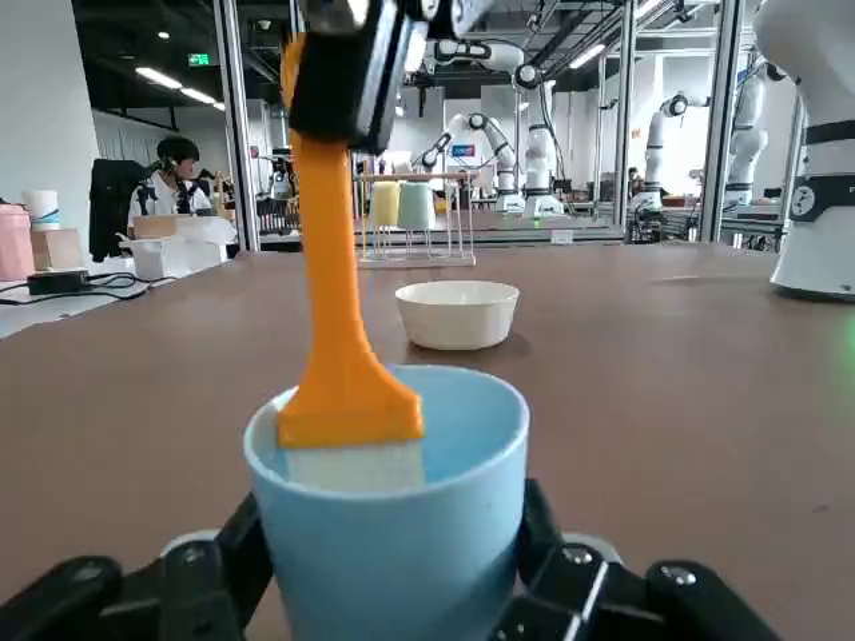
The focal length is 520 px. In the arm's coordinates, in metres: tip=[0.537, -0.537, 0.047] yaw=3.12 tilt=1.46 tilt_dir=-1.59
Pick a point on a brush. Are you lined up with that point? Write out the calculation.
Brush: pixel (344, 321)
Going straight down, the gripper lands at: (402, 495)
Error right in the image ≈ -0.008 m
Error up in the image ≈ -0.024 m, after correcting for the viewing angle (in raw pixels, the point is above the landing spot)
Image right, in the arm's axes = (cos(yaw), sin(yaw)) = (cos(3.12), sin(3.12)) = (-1.000, 0.022)
Image up, in the arm's axes = (-sin(yaw), cos(yaw)) = (-0.022, -1.000)
Move = error right × image right + error up × image up = -0.008 × (-1.000, 0.022) + (-0.024) × (-0.022, -1.000) = (0.009, 0.024) m
Goal = tip + move = (0.537, -0.537) + (0.009, 0.024) = (0.546, -0.513) m
Distance to move = √(0.009² + 0.024²) = 0.026 m
Lined up (within 0.02 m)? 0.026 ≥ 0.02, so no
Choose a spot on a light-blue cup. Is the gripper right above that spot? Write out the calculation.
Light-blue cup: pixel (393, 536)
Going straight down, the gripper lands at: (402, 495)
Error right in the image ≈ 0.002 m
Error up in the image ≈ -0.051 m
Image right, in the arm's axes = (cos(yaw), sin(yaw)) = (cos(3.12), sin(3.12)) = (-1.000, 0.022)
Image up, in the arm's axes = (-sin(yaw), cos(yaw)) = (-0.022, -1.000)
Move = error right × image right + error up × image up = 0.002 × (-1.000, 0.022) + (-0.051) × (-0.022, -1.000) = (-0.001, 0.051) m
Goal = tip + move = (0.537, -0.537) + (-0.001, 0.051) = (0.536, -0.486) m
Distance to move = √((-0.001)² + 0.051²) = 0.051 m
Lined up (within 0.02 m)? 0.051 ≥ 0.02, so no
